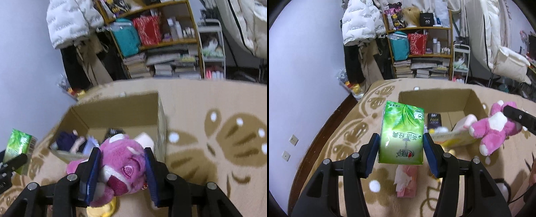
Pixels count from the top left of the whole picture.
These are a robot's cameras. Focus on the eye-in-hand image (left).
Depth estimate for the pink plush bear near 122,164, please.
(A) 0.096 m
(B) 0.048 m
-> (A) 0.096 m
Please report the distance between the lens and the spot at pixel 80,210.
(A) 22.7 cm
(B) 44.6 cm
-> (A) 22.7 cm
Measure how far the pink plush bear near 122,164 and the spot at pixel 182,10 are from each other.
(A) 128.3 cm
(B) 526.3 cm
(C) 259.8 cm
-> (A) 128.3 cm
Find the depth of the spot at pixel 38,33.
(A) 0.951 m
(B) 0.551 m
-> (A) 0.951 m
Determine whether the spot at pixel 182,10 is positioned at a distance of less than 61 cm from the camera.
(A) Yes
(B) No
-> (B) No
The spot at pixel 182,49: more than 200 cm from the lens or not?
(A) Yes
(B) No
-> (B) No
